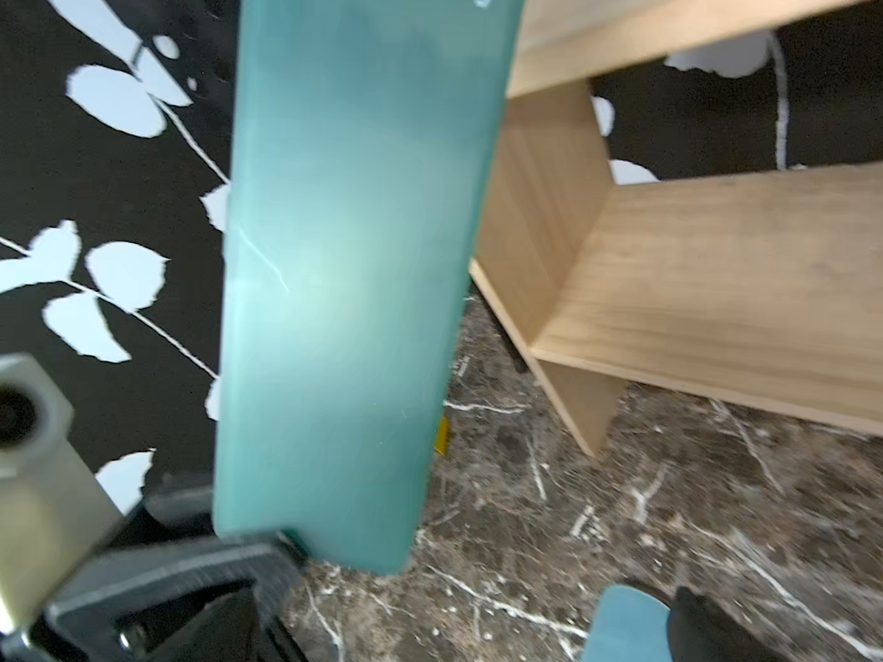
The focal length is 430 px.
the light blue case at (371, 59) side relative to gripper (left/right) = left
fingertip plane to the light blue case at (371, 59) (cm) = 6.4
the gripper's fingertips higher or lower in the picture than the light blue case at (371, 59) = lower
